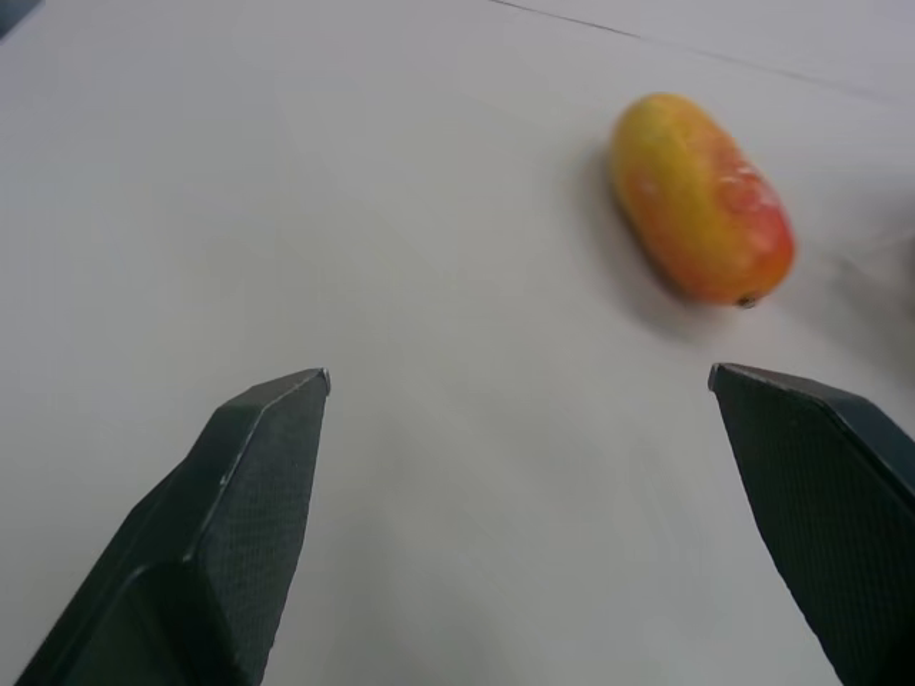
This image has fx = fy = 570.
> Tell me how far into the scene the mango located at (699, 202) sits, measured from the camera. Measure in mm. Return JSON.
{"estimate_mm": 214}
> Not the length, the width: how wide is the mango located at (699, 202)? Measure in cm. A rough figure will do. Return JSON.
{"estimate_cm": 5}
